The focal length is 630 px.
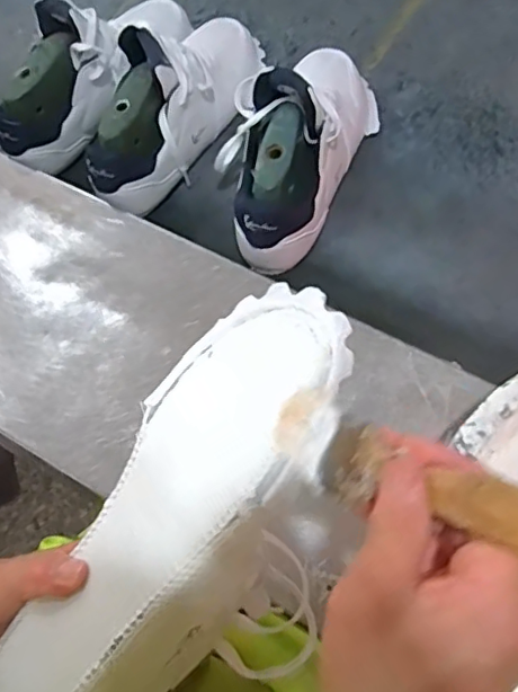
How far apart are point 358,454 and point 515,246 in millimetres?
434

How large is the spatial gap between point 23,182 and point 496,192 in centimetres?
48.3

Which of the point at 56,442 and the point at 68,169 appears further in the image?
the point at 68,169

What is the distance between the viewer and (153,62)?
604 millimetres

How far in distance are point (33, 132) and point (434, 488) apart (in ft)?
1.897

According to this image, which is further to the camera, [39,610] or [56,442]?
[56,442]

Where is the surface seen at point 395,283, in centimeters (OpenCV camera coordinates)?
(12.9, -5.9, 60.9)

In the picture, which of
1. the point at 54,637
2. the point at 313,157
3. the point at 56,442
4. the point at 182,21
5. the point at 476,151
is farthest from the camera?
the point at 182,21

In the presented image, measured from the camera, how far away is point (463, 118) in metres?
0.705

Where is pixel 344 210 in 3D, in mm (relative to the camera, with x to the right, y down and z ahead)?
(85, -137, 649)

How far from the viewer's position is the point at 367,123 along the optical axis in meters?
0.688

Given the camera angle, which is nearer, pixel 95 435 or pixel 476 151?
pixel 95 435

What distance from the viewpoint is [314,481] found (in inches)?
11.20

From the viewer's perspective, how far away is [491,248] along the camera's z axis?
24.55 inches

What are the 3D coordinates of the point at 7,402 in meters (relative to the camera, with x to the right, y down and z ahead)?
(-0.220, 0.050, 0.545)

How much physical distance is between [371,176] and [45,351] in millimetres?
374

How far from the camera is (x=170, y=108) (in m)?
0.625

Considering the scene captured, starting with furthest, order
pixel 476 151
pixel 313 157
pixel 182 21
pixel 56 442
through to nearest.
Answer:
1. pixel 182 21
2. pixel 476 151
3. pixel 313 157
4. pixel 56 442

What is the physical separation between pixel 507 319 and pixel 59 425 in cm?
40.4

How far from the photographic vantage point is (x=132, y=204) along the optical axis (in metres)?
0.645

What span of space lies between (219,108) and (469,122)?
0.893 ft

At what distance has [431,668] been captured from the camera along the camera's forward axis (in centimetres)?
19.9

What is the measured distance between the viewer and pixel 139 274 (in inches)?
23.25
